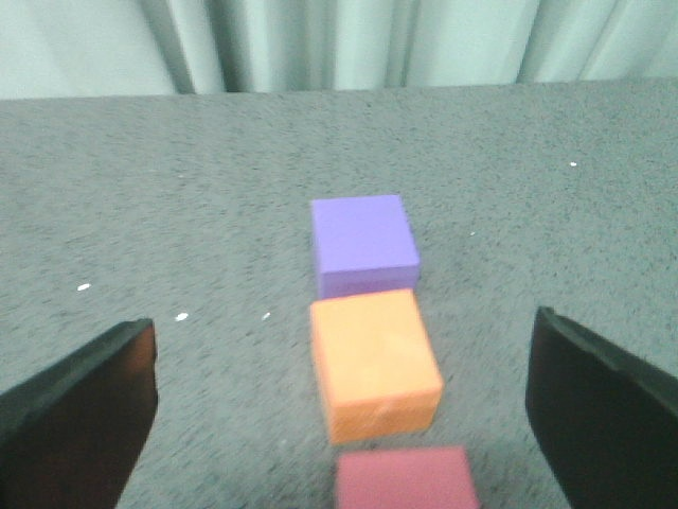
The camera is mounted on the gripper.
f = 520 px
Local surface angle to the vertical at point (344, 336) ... 89°
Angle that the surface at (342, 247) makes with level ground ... 1°
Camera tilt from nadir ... 38°
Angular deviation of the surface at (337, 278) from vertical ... 2°
